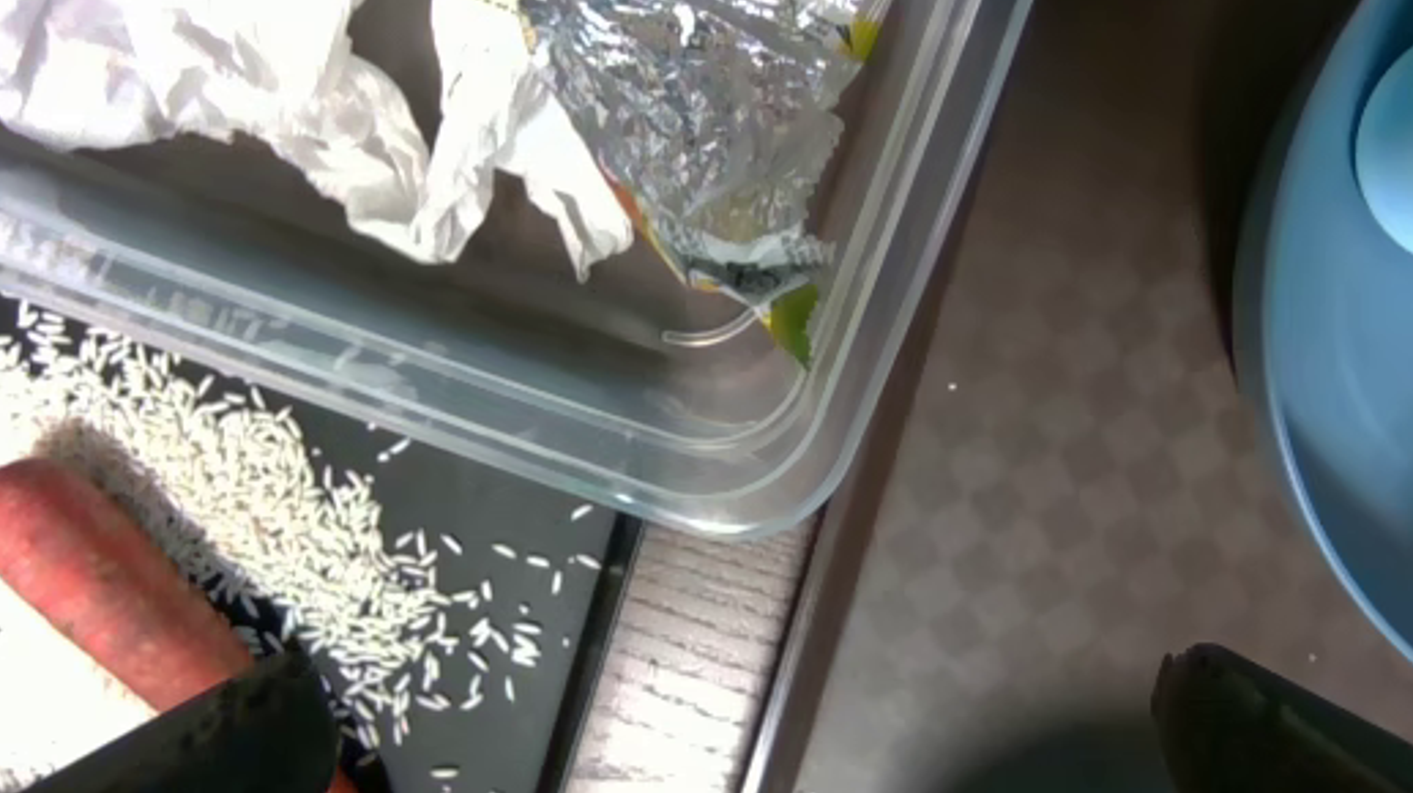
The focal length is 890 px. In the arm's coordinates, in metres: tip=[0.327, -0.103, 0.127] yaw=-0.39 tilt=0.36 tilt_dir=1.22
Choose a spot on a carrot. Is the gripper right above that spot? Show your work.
Carrot: at (64, 545)
Going straight down, the gripper lands at: (739, 464)
Error right in the image ~ -0.164 m
Error up in the image ~ -0.020 m
Image right, in the arm's axes = (cos(yaw), sin(yaw)) = (cos(-0.39), sin(-0.39)) = (0.925, -0.380)
Image up, in the arm's axes = (-sin(yaw), cos(yaw)) = (0.380, 0.925)
Move = error right * image right + error up * image up = -0.164 * (0.925, -0.380) + (-0.020) * (0.380, 0.925) = (-0.159, 0.044) m
New position = tip + move = (0.327, -0.103) + (-0.159, 0.044) = (0.168, -0.059) m
Distance to move = sqrt((-0.159)**2 + 0.044**2) = 0.165 m
Lined up (within 0.02 m)? 0.165 >= 0.02, so no
